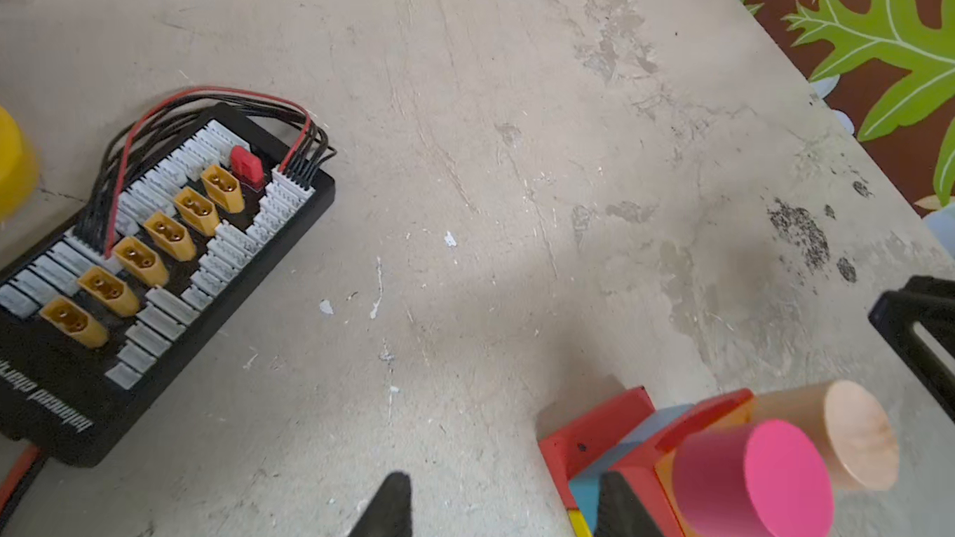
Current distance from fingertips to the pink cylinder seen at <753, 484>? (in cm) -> Around 7.3 centimetres, I'd say.
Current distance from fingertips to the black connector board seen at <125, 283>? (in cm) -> Around 17.8 centimetres, I'd say.
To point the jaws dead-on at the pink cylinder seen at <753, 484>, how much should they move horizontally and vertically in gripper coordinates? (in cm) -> Move the gripper 6.6 centimetres right and 2.2 centimetres down.
